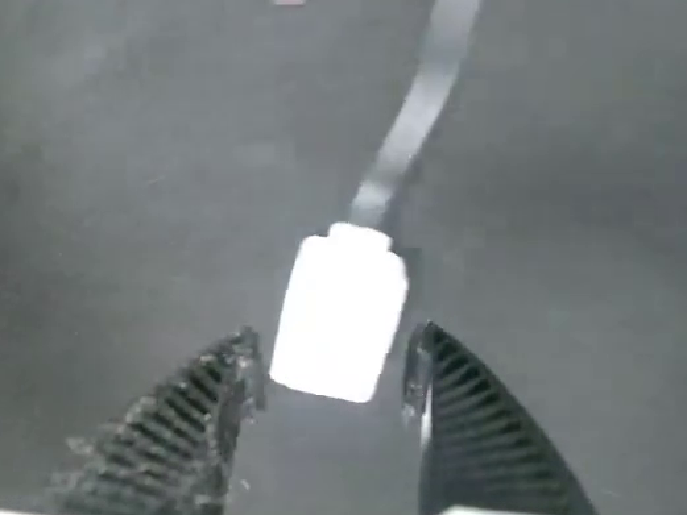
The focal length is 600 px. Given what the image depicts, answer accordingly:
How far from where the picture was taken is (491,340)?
20.9 centimetres

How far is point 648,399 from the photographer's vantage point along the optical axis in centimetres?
21.9

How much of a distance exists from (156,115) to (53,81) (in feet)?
0.102

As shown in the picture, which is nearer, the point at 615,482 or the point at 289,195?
the point at 289,195

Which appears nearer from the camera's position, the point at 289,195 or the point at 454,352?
the point at 454,352

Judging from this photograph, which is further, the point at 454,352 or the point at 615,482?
the point at 615,482

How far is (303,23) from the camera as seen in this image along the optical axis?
0.166m

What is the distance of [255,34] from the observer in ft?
0.549

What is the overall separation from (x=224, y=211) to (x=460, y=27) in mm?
88

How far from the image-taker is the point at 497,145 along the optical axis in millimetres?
180

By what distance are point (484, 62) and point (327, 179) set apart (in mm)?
55

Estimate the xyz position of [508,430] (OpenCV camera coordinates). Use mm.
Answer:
(27, 28, 99)

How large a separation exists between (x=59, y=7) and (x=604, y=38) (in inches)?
5.92

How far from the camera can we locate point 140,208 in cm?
18.9

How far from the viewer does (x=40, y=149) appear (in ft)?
0.597

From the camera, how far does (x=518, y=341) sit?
0.684 feet

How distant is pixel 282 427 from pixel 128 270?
8.2cm

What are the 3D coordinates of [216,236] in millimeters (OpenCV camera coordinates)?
(-41, -7, 193)

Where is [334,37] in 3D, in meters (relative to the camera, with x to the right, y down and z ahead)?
(-0.003, -0.061, 0.168)

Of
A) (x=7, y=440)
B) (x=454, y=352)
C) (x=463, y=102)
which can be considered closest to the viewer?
(x=454, y=352)

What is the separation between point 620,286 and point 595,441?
0.065 m

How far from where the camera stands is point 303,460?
23.2cm

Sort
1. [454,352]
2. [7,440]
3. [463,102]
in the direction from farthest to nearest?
1. [7,440]
2. [463,102]
3. [454,352]
